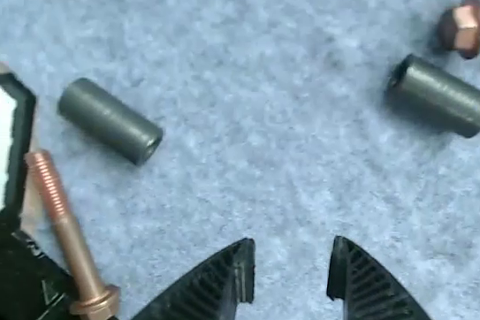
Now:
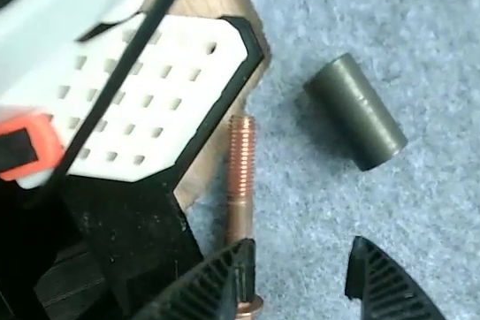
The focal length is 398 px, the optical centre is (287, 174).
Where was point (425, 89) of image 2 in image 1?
[169, 83]
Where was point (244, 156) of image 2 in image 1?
[49, 183]
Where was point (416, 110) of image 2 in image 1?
[169, 101]
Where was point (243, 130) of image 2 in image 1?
[38, 163]
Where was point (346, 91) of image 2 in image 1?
[87, 112]
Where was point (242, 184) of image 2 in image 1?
[58, 205]
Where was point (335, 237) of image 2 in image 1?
[157, 222]
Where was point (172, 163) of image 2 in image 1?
[3, 205]
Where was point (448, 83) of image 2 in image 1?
[183, 72]
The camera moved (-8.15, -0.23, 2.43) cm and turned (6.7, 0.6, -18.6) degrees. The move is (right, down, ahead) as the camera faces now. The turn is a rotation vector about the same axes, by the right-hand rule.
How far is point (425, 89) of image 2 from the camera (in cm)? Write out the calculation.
Match in image 1: (169, 83)
Lens distortion: small
Corrected for the turn = (169, 83) rotated by (-6.7, -0.6, 18.6) degrees = (195, 97)
Shift in x = 195 - 425 = -230 px
Pixels from centre = 195 - 287 = -92 px
Depth = (focal length × move right - pixels from centre × move ahead) / shift = (398 × (-8.15) - (-92) × 2.43) / (-230) = (-3243.7 - (-223.56)) / (-230) = -3020.14 / (-230) = 13.1 cm
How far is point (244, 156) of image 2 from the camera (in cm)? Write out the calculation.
Match in image 1: (49, 183)
Lens distortion: small
Corrected for the turn = (49, 183) rotated by (-6.7, -0.6, 18.6) degrees = (46, 151)
Shift in x = 46 - 244 = -198 px
Pixels from centre = 46 - 287 = -241 px
Depth = (focal length × move right - pixels from centre × move ahead) / shift = (398 × (-8.15) - (-241) × 2.43) / (-198) = (-3243.7 - (-585.63)) / (-198) = -2658.07 / (-198) = 13.4 cm
